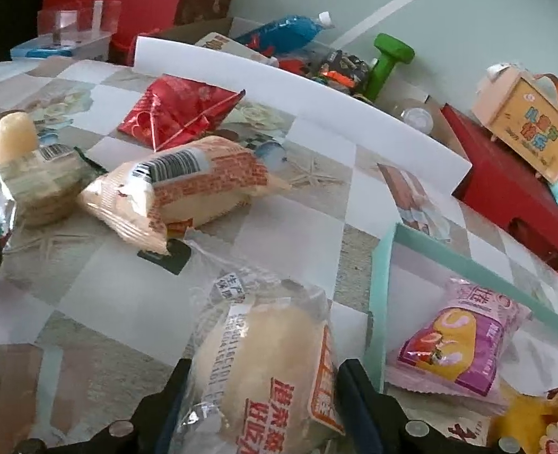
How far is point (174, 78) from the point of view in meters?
0.185

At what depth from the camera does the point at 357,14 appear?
504mm

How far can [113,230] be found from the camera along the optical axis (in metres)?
0.145

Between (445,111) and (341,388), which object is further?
(445,111)

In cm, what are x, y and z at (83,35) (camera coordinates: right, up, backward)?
(-29.3, 31.5, -37.9)

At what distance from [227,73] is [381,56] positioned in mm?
331

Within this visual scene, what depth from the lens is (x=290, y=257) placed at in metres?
0.183

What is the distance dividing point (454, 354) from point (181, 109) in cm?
19.5

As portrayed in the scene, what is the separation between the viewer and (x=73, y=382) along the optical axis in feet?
0.322

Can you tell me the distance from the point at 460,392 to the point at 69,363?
167 mm

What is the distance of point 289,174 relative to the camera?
23.7 cm

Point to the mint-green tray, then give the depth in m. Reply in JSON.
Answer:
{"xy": [381, 289], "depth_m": 0.160}

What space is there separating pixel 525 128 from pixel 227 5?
58.8 centimetres

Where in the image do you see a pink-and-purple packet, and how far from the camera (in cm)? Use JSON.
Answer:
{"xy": [455, 341], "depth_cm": 12.6}

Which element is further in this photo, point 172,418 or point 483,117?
point 483,117

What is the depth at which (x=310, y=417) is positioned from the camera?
80 millimetres

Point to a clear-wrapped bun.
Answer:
(264, 384)

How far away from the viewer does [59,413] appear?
8.7 centimetres

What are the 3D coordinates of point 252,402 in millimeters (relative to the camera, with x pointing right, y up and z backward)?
(-7, -45, -76)

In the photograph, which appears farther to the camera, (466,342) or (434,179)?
(434,179)
